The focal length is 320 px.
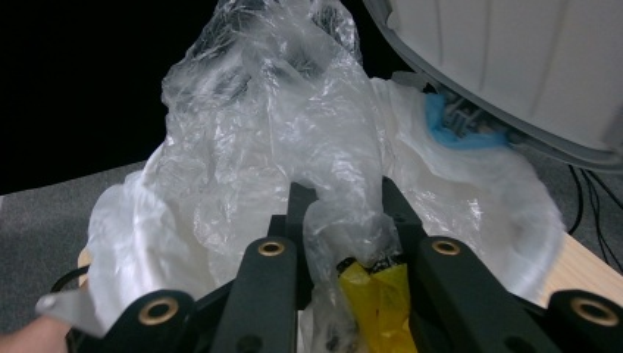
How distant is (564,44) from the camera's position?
0.132m

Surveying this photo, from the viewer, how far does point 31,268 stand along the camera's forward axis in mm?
1048

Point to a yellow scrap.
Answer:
[372,283]

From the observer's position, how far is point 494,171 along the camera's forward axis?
18.4 cm

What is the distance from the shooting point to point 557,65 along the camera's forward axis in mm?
140

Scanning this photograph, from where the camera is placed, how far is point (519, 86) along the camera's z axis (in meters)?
0.164

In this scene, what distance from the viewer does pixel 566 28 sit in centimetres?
12.8

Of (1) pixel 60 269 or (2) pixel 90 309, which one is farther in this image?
(1) pixel 60 269

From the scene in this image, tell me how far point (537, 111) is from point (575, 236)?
1366mm

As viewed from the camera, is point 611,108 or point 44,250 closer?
point 611,108

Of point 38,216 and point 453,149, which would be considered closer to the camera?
point 453,149

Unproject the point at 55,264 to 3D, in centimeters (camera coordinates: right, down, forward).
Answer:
(-85.6, 29.4, 105.9)

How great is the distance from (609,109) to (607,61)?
0.021 metres

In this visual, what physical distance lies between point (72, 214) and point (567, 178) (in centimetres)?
202.5

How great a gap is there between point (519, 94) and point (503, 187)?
50mm

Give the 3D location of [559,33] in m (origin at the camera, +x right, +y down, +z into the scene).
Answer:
(0.103, -0.059, 0.132)

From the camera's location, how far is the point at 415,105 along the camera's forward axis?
0.737 ft

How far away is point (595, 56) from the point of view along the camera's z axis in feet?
0.406
